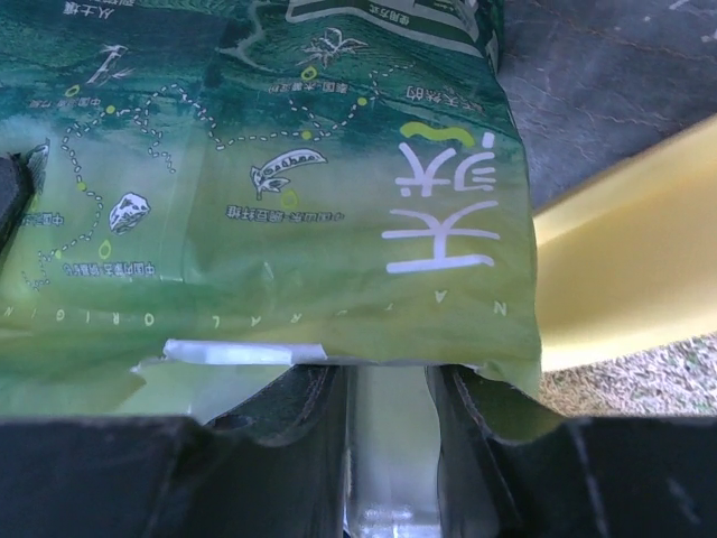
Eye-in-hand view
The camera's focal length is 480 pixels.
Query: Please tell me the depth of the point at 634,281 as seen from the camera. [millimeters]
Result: Approximately 135 mm
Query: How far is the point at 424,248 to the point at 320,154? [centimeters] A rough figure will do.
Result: Approximately 4 cm
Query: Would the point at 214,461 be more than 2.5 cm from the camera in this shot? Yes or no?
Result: Yes
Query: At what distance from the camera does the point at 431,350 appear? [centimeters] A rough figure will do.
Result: Approximately 11 cm
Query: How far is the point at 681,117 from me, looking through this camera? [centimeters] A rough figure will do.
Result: Approximately 22 cm
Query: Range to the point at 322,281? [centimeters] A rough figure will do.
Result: Approximately 13 cm
